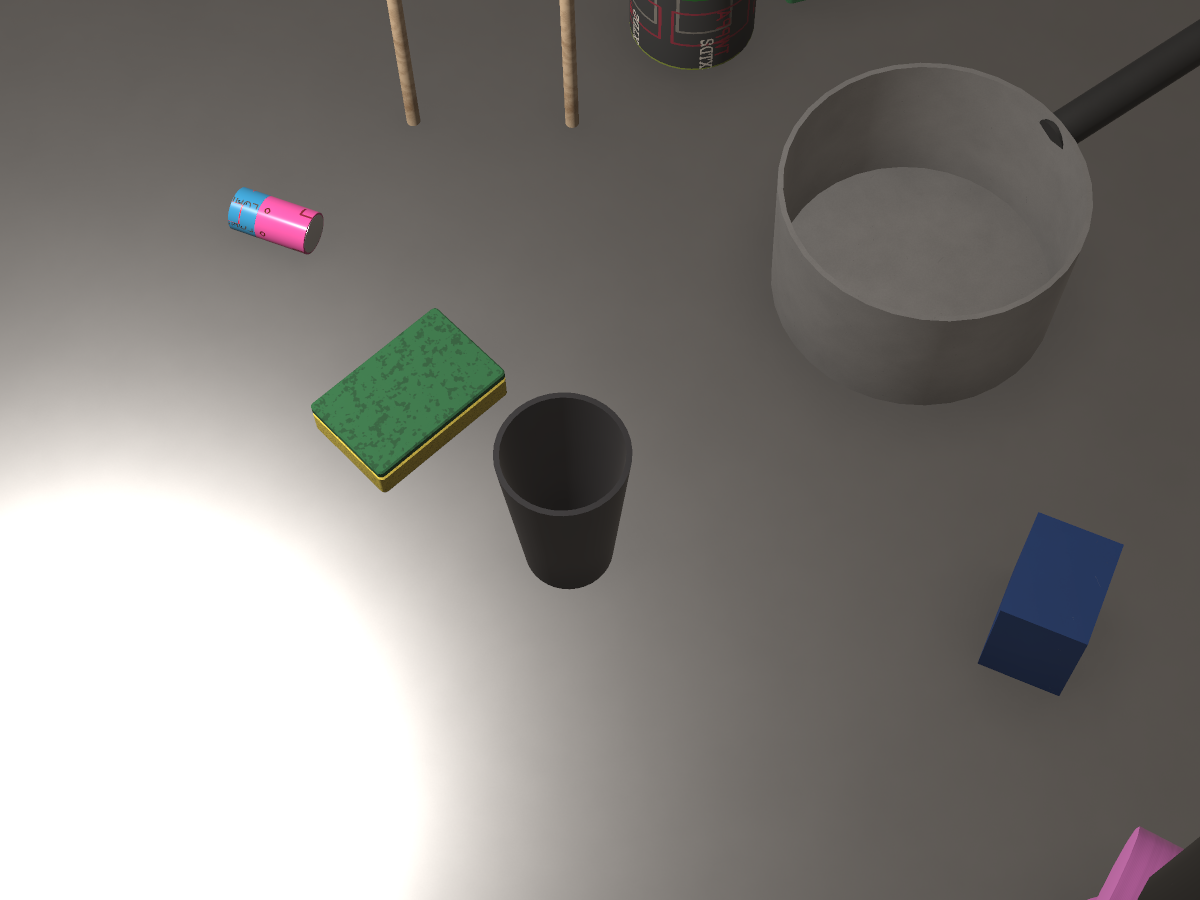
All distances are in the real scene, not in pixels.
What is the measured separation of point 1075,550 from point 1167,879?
25.8 cm

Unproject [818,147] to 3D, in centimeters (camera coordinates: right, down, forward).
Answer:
(12.6, -17.4, 111.2)

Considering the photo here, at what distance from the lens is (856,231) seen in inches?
45.05

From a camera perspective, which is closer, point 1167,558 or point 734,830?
point 734,830

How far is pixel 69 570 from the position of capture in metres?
1.054

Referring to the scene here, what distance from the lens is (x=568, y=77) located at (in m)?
1.145

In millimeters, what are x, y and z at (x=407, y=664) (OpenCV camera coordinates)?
(-102, 114, 1026)

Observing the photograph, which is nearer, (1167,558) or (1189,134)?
(1167,558)

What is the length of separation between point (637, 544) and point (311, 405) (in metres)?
0.196

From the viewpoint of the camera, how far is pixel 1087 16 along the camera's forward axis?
4.010ft

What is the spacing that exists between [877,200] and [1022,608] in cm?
30.3

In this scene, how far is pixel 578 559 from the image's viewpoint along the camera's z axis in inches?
39.43

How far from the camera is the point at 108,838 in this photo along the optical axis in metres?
0.984

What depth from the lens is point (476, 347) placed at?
3.564ft

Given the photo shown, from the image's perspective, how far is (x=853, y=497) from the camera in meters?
1.068

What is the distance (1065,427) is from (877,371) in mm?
114

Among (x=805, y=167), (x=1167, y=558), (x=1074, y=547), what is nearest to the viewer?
(x=1074, y=547)
